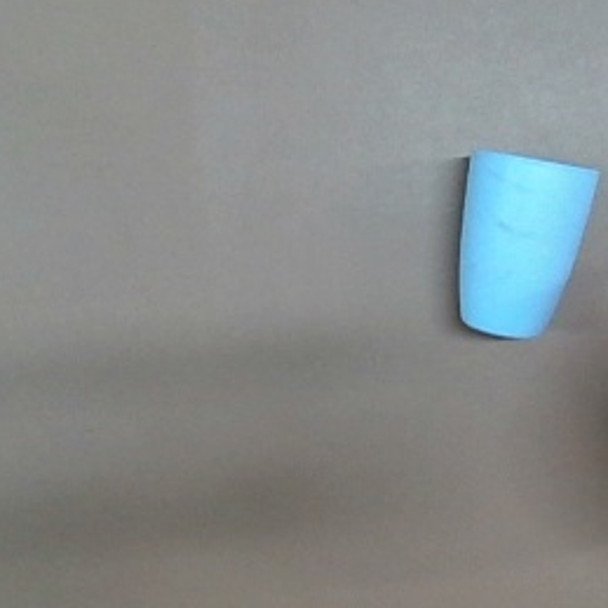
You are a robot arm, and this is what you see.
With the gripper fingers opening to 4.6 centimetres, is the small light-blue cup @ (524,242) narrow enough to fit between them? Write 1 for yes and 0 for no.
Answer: 0
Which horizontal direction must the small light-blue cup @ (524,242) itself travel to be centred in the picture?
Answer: left
